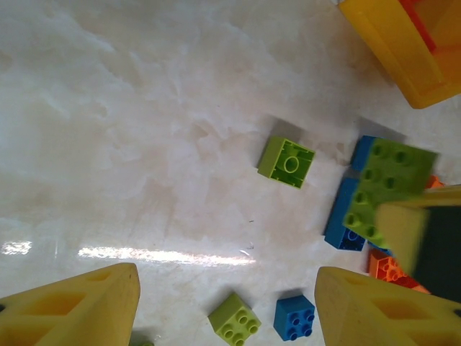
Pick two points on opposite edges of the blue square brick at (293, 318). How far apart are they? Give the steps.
Real span ≈ 3.7 cm
Endpoints: (274, 318), (313, 318)
Apparent span = 313 - 274 = 39 px
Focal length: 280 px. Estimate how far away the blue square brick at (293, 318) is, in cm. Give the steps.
Depth = focal length × real span / apparent span = 280 × 3.7 / 39 = 26.6 cm
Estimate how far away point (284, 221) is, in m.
0.253
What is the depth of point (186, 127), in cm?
20.1
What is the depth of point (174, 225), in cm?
21.5
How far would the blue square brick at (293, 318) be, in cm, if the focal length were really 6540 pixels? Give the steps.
Depth = focal length × real span / apparent span = 6540 × 3.7 / 39 = 620.5 cm
